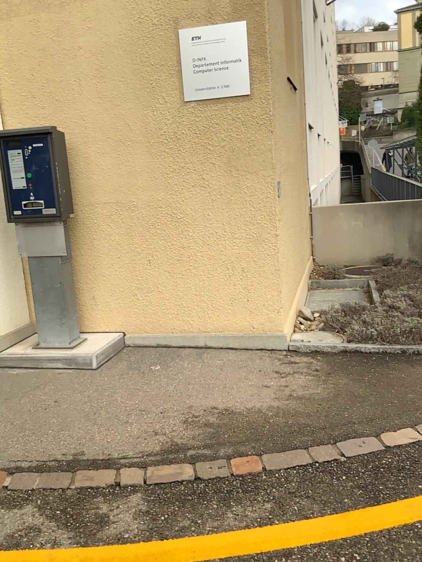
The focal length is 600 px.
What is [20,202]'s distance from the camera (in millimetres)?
4410

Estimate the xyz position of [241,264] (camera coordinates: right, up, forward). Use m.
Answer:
(0.24, 0.13, 4.60)

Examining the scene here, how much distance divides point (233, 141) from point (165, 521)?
2809 millimetres

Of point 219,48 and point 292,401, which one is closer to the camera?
point 292,401

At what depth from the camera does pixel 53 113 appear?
4678 millimetres

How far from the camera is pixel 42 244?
15.0 feet

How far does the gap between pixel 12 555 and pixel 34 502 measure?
19.9 inches

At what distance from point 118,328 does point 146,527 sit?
8.18ft

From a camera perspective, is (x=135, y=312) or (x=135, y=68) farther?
(x=135, y=312)

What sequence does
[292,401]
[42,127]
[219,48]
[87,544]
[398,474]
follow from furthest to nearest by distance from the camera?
[42,127] > [219,48] > [292,401] > [398,474] > [87,544]

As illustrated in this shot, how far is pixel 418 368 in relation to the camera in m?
4.17

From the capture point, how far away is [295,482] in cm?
288

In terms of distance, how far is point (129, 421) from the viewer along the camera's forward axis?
3552 mm

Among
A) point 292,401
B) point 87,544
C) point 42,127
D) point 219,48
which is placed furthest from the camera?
point 42,127

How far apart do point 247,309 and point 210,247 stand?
56cm

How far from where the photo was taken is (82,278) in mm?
4891

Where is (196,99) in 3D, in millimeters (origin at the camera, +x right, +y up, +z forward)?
(-104, 1355, 4405)

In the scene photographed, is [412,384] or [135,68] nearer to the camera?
[412,384]

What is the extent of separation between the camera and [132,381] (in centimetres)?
419

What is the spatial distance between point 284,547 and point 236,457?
749mm

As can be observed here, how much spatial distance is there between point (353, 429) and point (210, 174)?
2159 millimetres

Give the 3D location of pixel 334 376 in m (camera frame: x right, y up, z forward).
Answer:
(0.85, -0.66, 4.11)

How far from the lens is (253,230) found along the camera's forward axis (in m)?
4.52
